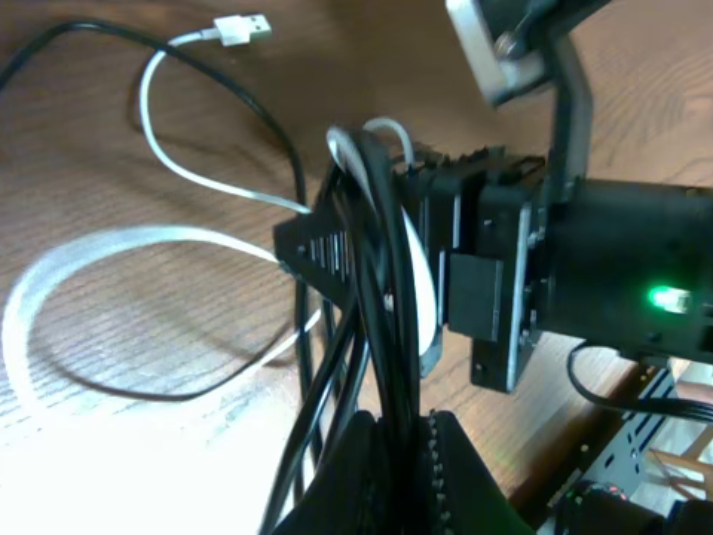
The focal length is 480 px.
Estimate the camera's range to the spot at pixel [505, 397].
Approximately 36.8 cm

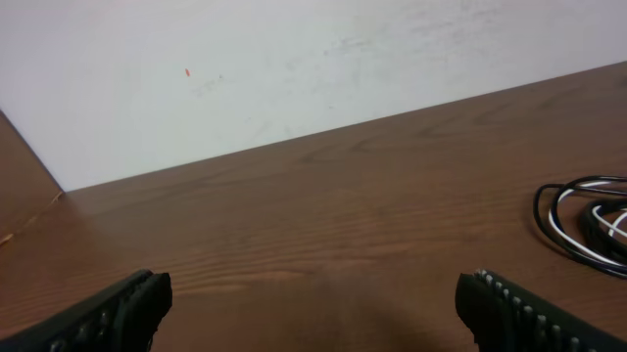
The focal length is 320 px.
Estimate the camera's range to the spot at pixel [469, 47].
Approximately 55.3 cm

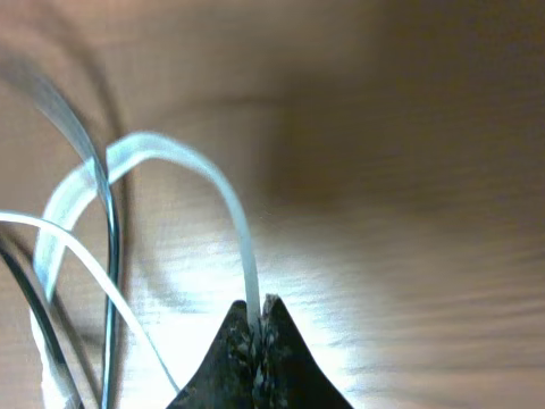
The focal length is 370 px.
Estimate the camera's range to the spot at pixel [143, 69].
Approximately 15.3 cm

